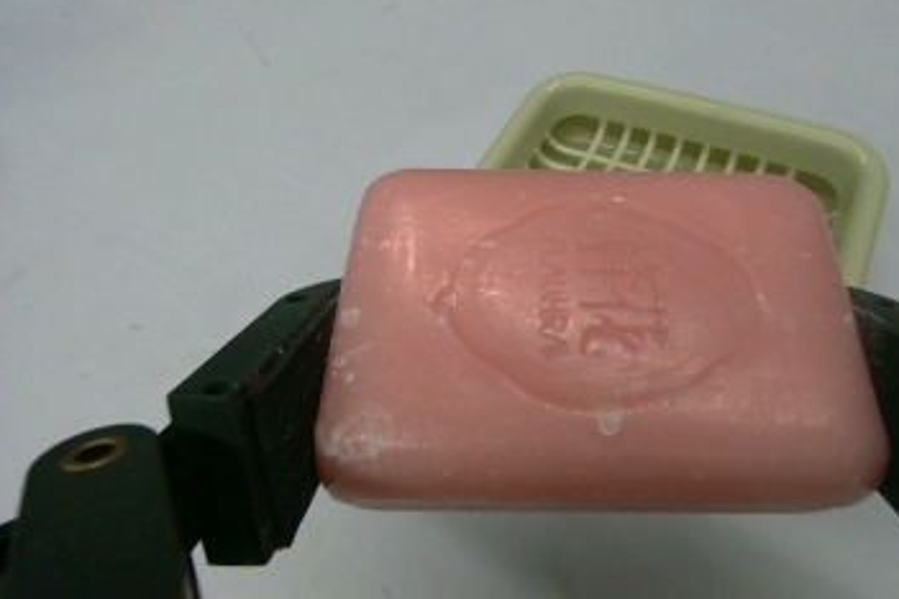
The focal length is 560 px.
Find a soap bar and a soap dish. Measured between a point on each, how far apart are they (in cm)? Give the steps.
Soap bar: pixel (598, 359), depth ≈ 7.1 cm
Soap dish: pixel (592, 121), depth ≈ 21.0 cm
Gap across the image ≈ 7.4 cm
Depth gap = 21.0 - 7.1 = 13.9 cm
Distance = sqrt(gap across the image^2 + depth gap^2) = sqrt(7.4^2 + 13.9^2) = 15.7 cm
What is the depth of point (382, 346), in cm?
7.3
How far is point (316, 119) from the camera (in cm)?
25.8
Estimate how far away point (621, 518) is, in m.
0.16
